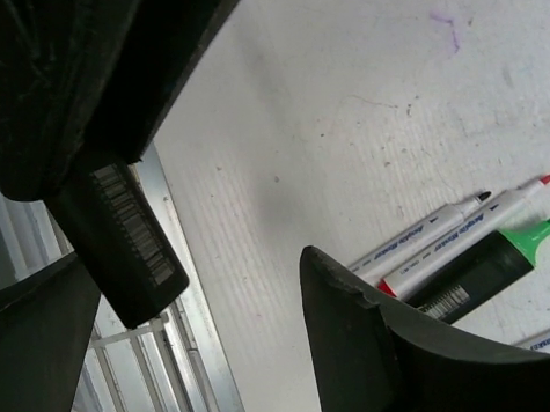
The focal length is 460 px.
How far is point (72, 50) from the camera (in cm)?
7.7
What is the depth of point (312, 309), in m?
0.130
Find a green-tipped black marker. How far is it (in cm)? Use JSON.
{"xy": [503, 256], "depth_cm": 24.2}
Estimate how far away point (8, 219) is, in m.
0.335
